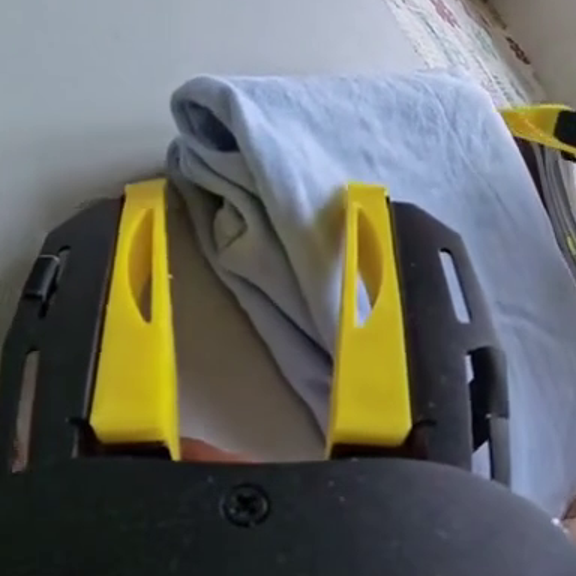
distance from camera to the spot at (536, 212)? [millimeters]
487
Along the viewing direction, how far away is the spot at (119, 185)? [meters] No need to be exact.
0.25
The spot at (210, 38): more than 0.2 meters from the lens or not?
Yes.
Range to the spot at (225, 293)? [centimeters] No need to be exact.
29
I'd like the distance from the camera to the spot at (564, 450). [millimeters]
437
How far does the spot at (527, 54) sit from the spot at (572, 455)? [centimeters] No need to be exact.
230
